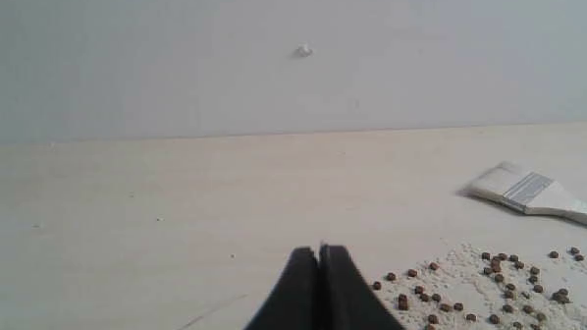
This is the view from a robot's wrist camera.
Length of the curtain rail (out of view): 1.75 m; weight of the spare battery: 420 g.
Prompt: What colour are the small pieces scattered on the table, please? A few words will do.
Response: Dark brown

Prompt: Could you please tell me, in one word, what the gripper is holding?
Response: Nothing

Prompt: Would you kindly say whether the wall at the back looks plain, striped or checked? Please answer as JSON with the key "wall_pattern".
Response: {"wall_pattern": "plain"}

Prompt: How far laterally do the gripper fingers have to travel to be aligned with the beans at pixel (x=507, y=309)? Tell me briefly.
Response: For the beans at pixel (x=507, y=309): 16.2 cm to the right.

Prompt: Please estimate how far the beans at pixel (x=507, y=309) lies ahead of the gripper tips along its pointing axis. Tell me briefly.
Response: Around 23.5 cm to go.

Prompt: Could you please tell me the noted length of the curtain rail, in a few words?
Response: 1.75 m

